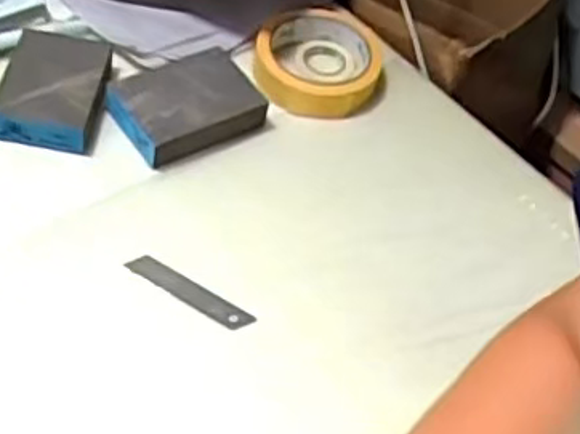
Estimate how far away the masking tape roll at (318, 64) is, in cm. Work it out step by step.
Edge pixels: (252, 64), (383, 64)
Physical size ≈ 10.0 cm
Apparent size = 383 − 252 = 131 px
Focal length ≈ 890 px
Distance from the camera = focal length × physical size / apparent size = 890 × 10.0 / 131 = 67.9 cm
